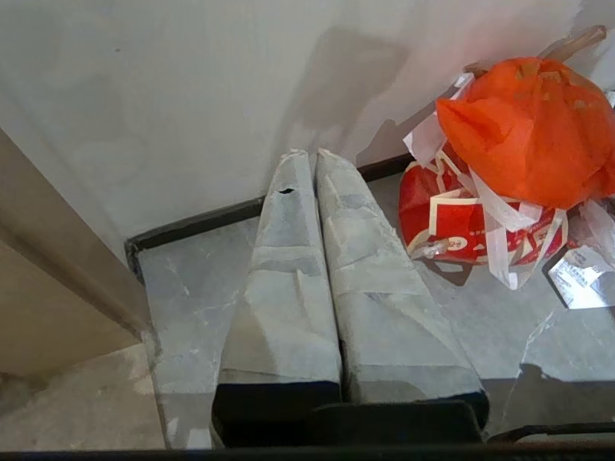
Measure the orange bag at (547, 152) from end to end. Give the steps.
Actual size ≈ 19.8 cm
Opposite edges: (494, 66), (578, 203)
Size in pixels = √((578 − 494)² + (203 − 66)²) = 161 px
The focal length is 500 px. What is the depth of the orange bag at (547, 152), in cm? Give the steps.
Depth = focal length × actual size / size in pixels = 500 × 19.8 / 161 = 61.5 cm
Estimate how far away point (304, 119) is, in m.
0.674
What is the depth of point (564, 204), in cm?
59.0
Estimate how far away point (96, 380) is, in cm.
74.8
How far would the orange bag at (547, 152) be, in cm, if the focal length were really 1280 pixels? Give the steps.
Depth = focal length × actual size / size in pixels = 1280 × 19.8 / 161 = 157.4 cm
